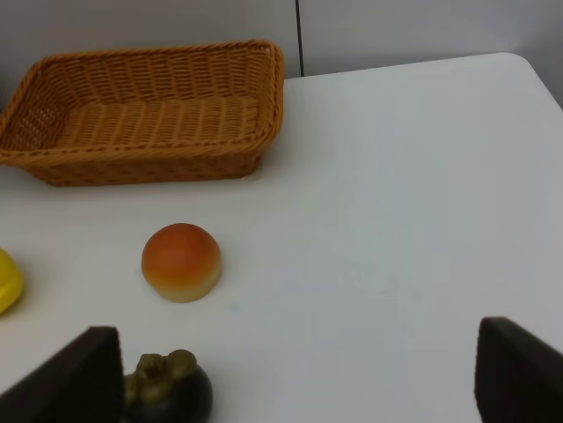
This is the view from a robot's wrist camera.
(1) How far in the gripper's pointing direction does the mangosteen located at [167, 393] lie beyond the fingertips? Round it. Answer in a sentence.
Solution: Along the tool axis, the mangosteen located at [167, 393] sits beyond the tool tip by 0.18 meters.
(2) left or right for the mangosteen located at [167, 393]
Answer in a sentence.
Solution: Horizontally, the mangosteen located at [167, 393] is offset from the gripper to the left.
